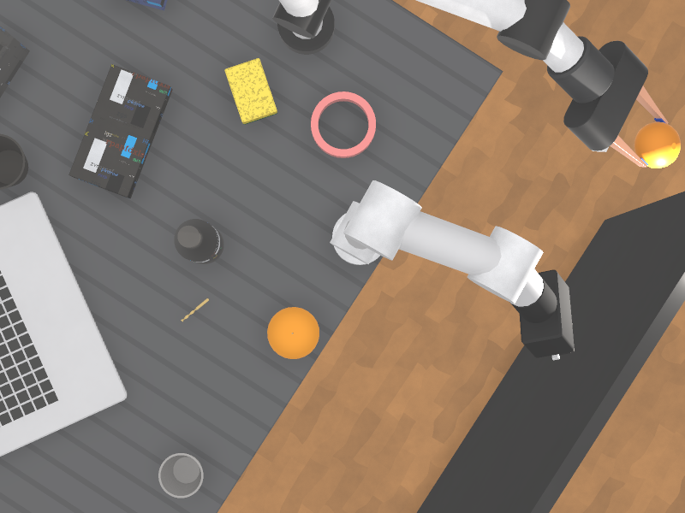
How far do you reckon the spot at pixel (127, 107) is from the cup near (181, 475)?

Between the spot at pixel (127, 107) and the cup near (181, 475), the distance is 0.56 meters.

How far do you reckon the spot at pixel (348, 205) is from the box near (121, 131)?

Between the spot at pixel (348, 205) and the box near (121, 131), the distance is 0.36 meters.

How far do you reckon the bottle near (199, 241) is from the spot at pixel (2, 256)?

Between the bottle near (199, 241) and the spot at pixel (2, 256), the distance is 0.38 meters.

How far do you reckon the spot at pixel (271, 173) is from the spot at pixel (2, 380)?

Between the spot at pixel (271, 173) and the spot at pixel (2, 380), the distance is 0.51 meters.

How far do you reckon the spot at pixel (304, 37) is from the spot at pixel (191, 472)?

Between the spot at pixel (304, 37) and the spot at pixel (191, 472), the distance is 0.67 meters.

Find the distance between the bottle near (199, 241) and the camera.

In this image, the depth of the bottle near (199, 241) is roughly 2.05 meters.

